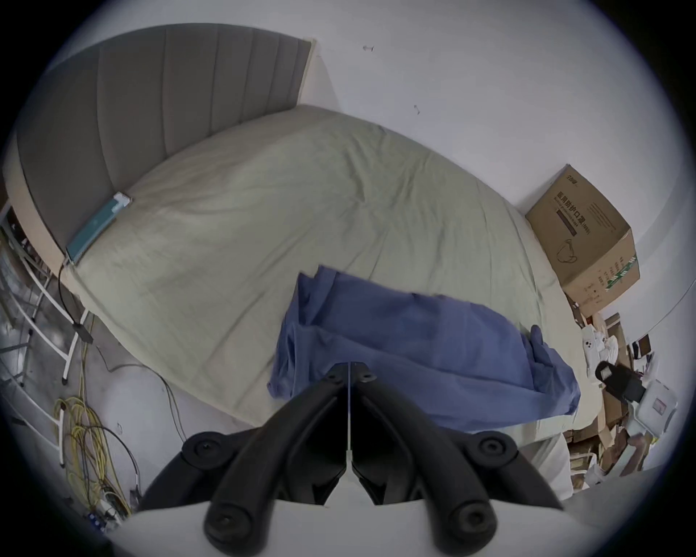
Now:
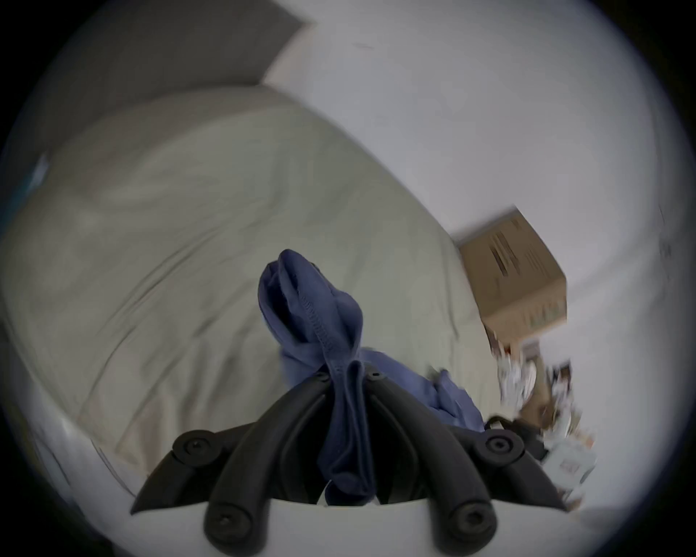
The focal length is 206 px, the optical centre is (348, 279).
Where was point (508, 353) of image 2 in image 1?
[590, 323]
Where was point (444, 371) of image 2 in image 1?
[536, 327]
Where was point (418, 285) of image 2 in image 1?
[498, 252]
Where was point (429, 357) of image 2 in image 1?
[519, 316]
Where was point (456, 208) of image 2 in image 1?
[515, 178]
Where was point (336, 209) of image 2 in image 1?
[412, 192]
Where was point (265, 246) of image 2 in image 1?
[366, 225]
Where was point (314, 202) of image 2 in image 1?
[392, 189]
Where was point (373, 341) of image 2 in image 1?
[471, 298]
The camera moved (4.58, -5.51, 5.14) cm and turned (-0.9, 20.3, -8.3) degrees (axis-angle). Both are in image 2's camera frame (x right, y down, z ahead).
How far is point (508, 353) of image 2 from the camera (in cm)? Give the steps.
Same point in image 1: (590, 323)
Lens distortion: too large to triangulate
Estimated depth ~ 104.0 cm
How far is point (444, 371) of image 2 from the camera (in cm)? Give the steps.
Same point in image 1: (536, 327)
Lens distortion: too large to triangulate
Estimated depth ~ 41.6 cm
